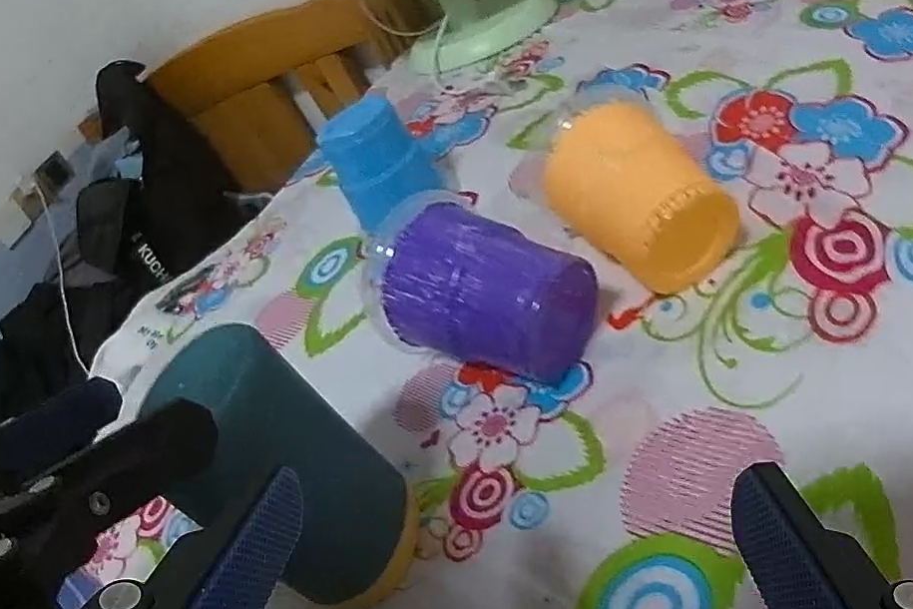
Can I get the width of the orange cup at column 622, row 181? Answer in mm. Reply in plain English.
From the image, the width of the orange cup at column 622, row 181 is estimated at 58 millimetres.

